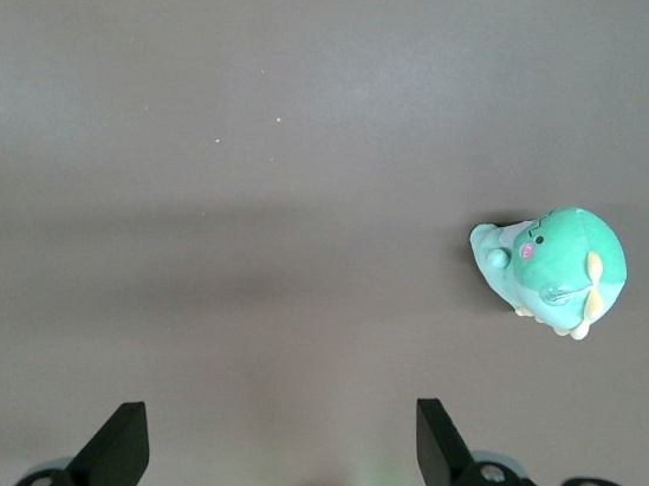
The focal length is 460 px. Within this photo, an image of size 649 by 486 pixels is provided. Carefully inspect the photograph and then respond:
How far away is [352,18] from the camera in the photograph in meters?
0.549

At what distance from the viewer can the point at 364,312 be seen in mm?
634

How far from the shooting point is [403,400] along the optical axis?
26.16 inches

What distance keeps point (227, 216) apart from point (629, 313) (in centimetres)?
56.4

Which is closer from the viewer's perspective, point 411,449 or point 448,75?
point 448,75

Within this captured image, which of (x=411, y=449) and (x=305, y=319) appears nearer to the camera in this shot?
(x=305, y=319)

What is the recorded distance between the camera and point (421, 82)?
566 millimetres

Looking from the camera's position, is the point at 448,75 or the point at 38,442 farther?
the point at 38,442

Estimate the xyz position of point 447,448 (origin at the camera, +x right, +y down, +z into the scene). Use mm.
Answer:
(31, 53, 118)

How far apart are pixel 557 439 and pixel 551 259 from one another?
379mm

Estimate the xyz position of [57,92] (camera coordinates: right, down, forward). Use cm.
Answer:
(-34.0, -19.1, 56.7)

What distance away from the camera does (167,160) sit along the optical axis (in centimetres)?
58.7

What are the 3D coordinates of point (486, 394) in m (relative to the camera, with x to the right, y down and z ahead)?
(0.233, 0.218, 0.662)

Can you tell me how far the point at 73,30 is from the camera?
551mm

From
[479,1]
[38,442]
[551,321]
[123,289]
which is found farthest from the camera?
[38,442]

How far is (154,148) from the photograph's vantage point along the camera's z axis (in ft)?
1.913

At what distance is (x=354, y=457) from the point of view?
686 mm

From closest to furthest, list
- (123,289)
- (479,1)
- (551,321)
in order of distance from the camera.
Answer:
(551,321) → (479,1) → (123,289)

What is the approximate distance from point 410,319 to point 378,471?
248 mm

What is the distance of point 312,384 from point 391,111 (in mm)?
392

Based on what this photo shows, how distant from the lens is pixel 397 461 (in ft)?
2.258

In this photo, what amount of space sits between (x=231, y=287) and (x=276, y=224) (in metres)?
0.110

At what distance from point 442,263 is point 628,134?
0.918ft
